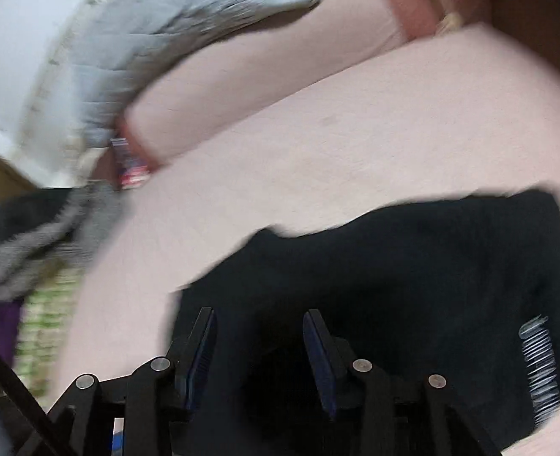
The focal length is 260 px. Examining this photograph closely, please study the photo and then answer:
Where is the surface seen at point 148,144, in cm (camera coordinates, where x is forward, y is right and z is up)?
(61.8, -35.0, 23.4)

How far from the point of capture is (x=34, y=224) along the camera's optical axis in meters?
0.446

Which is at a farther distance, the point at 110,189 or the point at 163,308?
the point at 110,189

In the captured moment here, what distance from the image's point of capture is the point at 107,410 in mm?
51

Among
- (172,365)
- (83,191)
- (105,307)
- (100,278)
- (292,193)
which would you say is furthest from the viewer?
(83,191)

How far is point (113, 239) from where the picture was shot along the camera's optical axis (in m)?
0.519

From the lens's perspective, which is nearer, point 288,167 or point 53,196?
point 288,167

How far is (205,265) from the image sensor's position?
0.944 ft

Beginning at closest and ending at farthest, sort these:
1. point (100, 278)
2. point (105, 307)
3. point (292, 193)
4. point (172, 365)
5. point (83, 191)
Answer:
point (172, 365) → point (292, 193) → point (105, 307) → point (100, 278) → point (83, 191)

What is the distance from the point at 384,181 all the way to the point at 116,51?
0.667m

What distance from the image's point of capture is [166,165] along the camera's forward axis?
576 millimetres

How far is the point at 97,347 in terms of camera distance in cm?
32.0

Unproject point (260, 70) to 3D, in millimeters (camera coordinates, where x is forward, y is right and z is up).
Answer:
(476, -34, 333)

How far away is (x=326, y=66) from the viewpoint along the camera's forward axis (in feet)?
1.503

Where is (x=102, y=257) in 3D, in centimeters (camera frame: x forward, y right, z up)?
(51.0, -42.1, -6.3)

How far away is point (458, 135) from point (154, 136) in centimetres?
65.9

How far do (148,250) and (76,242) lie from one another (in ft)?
1.239

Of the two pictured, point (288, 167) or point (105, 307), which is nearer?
point (288, 167)

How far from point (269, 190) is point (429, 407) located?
0.889 feet

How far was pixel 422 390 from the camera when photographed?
0.201 feet

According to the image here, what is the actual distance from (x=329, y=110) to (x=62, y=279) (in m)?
0.739

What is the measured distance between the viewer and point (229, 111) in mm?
547

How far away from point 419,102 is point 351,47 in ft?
0.913
